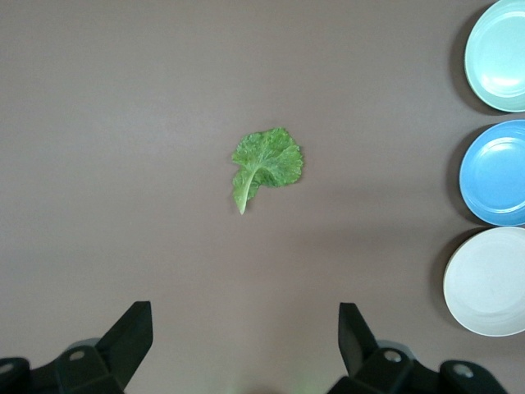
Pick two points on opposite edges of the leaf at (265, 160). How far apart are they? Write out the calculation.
Physical span ≈ 13.9 cm
Edge pixels: (232, 181), (295, 143)
Span in pixels = √((295 - 232)² + (181 - 143)²) = 74 px
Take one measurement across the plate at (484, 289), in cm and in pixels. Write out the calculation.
Physical span ≈ 21.0 cm
Edge pixels: (484, 231), (484, 334)
Span in pixels = 334 - 231 = 103 px
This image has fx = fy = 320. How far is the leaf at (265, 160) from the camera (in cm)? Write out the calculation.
Depth = focal length · physical span / span in pixels = 320 · 13.9 / 74 = 60.1 cm
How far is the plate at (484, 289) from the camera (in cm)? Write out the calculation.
Depth = focal length · physical span / span in pixels = 320 · 21.0 / 103 = 65.2 cm
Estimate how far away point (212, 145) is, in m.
0.604
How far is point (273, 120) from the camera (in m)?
0.597
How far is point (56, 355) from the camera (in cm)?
67.0
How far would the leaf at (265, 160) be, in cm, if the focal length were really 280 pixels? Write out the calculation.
Depth = focal length · physical span / span in pixels = 280 · 13.9 / 74 = 52.6 cm
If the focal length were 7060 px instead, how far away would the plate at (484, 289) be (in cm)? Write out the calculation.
Depth = focal length · physical span / span in pixels = 7060 · 21.0 / 103 = 1439.4 cm
